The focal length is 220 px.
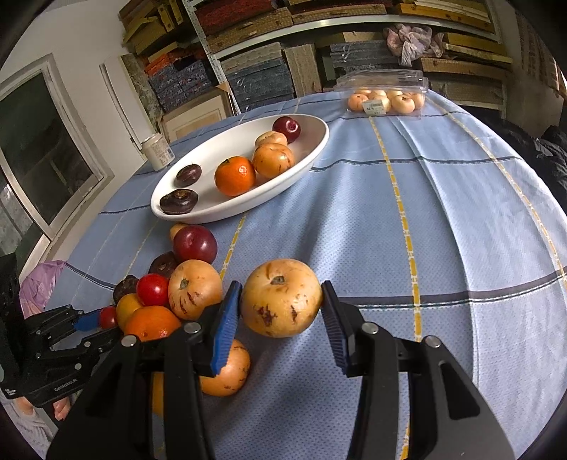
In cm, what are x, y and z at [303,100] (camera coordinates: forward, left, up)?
(48.4, -6.1, 34.0)

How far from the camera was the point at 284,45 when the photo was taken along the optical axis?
0.944 metres

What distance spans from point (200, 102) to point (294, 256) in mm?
1449

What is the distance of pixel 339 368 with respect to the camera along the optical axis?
102mm

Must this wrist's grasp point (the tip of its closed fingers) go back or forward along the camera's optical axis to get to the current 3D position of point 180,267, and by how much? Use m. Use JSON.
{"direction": "forward", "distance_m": 0.024}

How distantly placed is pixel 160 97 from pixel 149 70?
0.267 m

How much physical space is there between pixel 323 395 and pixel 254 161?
21.2cm

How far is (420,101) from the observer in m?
0.277

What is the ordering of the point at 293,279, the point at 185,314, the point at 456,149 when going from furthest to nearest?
1. the point at 456,149
2. the point at 185,314
3. the point at 293,279

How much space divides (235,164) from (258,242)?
8.7 cm

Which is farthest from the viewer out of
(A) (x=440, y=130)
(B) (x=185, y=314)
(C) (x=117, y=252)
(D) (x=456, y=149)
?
(C) (x=117, y=252)

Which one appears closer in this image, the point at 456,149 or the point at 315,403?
the point at 315,403

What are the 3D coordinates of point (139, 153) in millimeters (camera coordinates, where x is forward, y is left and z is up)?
(1275, 1030, 582)

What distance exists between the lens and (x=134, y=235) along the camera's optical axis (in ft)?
0.934

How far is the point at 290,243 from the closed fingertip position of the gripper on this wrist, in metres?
0.057

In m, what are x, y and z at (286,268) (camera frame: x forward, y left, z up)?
(0.114, -0.003, -0.019)

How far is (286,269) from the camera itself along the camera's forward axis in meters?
0.113

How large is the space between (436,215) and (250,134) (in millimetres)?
318

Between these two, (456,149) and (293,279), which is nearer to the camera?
(293,279)

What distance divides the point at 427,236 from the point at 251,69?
1390 mm

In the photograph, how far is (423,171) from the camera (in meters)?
0.186

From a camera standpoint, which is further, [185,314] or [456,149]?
[456,149]

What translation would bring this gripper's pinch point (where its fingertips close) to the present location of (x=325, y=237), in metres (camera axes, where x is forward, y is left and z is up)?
(0.033, -0.033, 0.033)

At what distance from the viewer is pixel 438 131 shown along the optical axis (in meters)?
0.232

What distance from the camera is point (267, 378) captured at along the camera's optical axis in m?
0.106

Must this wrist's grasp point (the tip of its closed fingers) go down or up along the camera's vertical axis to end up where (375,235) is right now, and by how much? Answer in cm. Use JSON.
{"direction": "up", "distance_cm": 3.4}

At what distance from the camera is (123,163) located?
1169 millimetres
